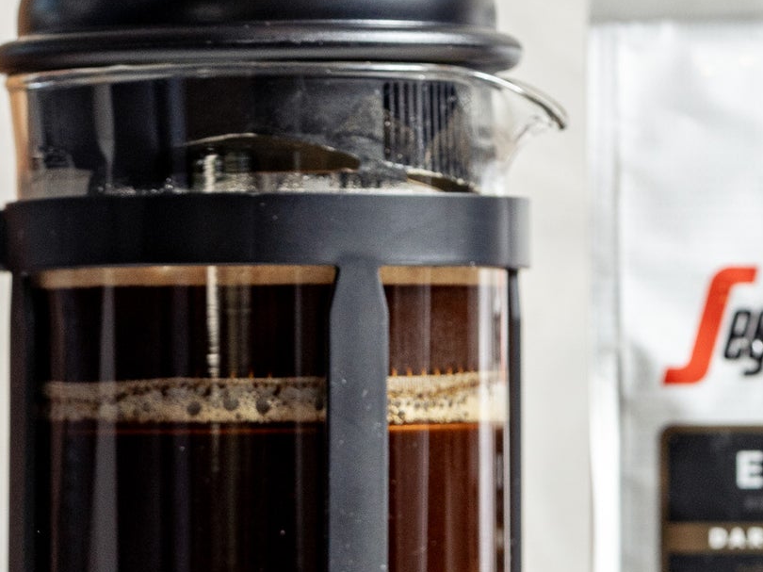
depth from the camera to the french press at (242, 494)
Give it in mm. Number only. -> 683
